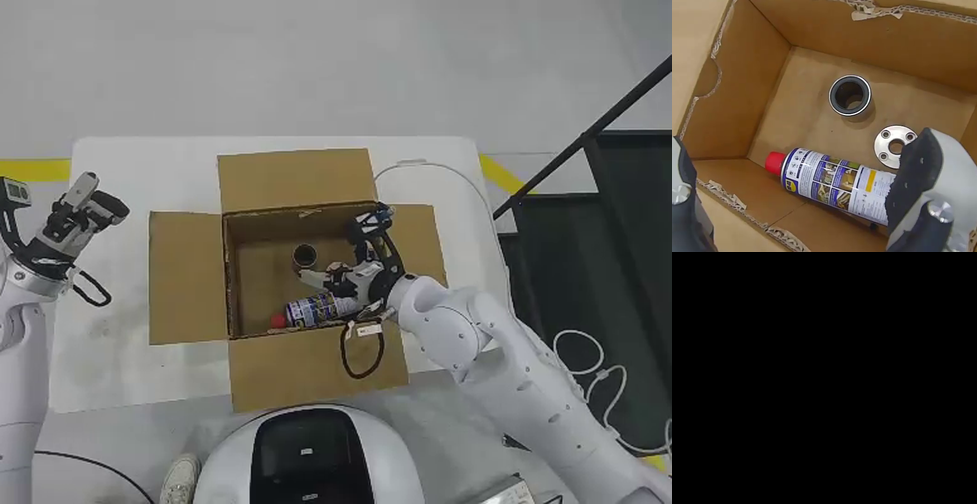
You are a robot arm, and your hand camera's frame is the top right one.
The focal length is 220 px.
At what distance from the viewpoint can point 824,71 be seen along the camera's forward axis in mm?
365

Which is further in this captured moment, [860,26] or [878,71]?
[878,71]

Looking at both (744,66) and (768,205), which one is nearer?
(768,205)

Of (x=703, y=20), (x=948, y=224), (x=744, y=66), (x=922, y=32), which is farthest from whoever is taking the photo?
(x=744, y=66)

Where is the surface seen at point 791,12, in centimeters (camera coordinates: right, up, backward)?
(-4.0, 13.6, -26.0)

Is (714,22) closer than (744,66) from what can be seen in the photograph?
Yes

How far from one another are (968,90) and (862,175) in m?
0.175

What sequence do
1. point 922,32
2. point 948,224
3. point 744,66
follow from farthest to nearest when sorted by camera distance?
1. point 744,66
2. point 922,32
3. point 948,224

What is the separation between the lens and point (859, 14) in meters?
0.207

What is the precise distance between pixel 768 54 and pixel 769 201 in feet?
0.715

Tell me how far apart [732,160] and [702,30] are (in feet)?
0.635

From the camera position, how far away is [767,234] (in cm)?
19.9

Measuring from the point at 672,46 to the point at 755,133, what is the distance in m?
0.191

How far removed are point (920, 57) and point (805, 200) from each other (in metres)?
0.236

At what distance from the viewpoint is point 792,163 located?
29.6cm

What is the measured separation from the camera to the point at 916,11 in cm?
18.5

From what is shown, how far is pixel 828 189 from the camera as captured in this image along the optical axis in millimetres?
275

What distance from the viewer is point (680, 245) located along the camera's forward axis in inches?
2.37

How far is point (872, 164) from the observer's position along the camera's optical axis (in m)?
0.327

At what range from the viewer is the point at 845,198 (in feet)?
0.885

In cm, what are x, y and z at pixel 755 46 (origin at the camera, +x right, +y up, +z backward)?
(-9.9, 11.3, -30.6)

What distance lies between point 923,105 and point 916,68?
0.183 ft

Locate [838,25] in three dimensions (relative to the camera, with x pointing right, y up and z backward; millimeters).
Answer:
(16, 115, -255)
